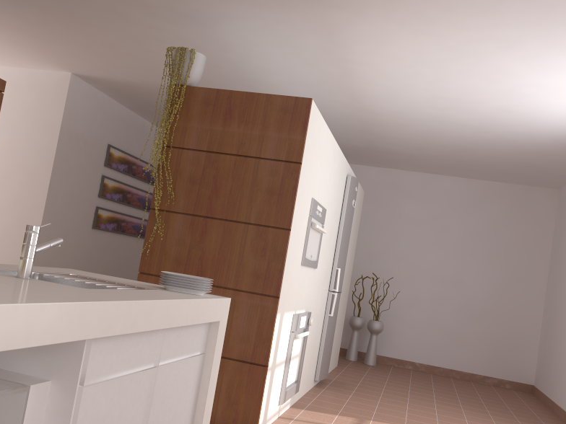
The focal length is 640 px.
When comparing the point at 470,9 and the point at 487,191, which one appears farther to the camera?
the point at 487,191

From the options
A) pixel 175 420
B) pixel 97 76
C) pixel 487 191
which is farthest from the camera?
pixel 487 191

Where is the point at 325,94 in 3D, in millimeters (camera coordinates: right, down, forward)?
(365, -1006, 5466)

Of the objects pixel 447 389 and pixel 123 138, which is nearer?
pixel 447 389

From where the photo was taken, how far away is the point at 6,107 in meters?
6.26

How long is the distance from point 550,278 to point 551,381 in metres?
1.38

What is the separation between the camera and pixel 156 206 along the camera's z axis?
12.9ft

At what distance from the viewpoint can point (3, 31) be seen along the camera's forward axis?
517 cm

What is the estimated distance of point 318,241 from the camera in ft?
15.4

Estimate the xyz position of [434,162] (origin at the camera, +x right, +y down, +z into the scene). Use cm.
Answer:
(178, -58, 756)

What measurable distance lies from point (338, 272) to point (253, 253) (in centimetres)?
203

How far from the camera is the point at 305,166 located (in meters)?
3.91

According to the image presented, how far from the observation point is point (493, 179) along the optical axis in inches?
314

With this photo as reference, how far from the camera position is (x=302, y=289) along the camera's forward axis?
440 centimetres

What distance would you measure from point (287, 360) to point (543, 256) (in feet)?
16.0

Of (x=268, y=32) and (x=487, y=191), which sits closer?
(x=268, y=32)

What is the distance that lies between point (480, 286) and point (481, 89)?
3.90 m

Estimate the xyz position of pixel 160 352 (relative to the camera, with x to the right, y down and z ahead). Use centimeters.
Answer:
(-43, 50, 226)

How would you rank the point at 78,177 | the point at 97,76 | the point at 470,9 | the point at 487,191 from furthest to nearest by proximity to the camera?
the point at 487,191
the point at 78,177
the point at 97,76
the point at 470,9

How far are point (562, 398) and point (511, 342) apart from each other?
1610mm

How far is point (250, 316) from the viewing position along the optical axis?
3.74 metres

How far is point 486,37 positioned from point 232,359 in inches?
94.8

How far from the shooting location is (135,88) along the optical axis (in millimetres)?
6349
